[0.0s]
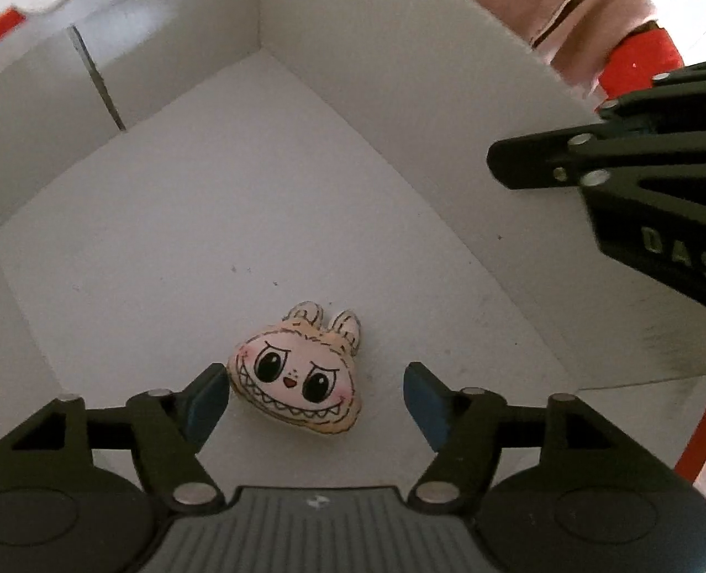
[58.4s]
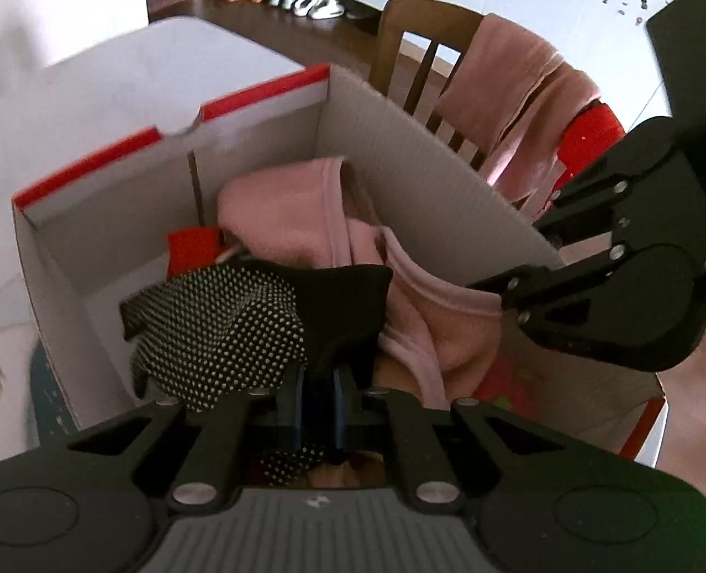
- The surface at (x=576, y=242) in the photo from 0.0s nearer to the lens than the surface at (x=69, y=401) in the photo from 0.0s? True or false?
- False
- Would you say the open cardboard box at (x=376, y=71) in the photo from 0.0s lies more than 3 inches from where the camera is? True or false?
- True
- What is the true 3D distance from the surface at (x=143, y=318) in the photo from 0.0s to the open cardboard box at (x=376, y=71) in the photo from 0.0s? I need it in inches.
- 6.3 inches
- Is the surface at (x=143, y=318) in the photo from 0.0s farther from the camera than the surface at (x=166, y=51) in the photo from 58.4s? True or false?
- False
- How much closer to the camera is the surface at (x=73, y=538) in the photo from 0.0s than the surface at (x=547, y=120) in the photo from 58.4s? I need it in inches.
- 19.2 inches
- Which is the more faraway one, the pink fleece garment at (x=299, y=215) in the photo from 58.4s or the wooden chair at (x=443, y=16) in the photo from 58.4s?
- The wooden chair
